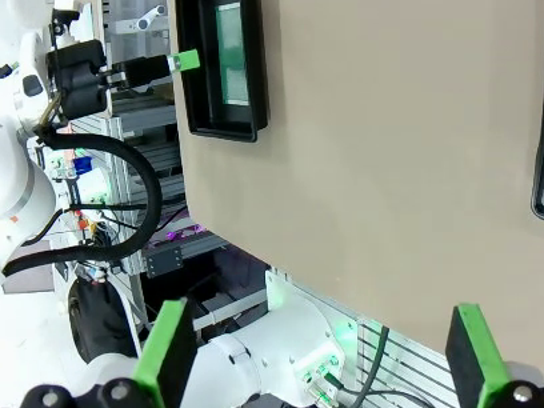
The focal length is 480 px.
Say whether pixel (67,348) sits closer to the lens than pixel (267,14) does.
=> no
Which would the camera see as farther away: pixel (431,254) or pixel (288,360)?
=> pixel (288,360)
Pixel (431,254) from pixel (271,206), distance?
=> 9.2 inches
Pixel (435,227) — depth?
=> 14.9 inches
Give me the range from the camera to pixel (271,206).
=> 22.6 inches
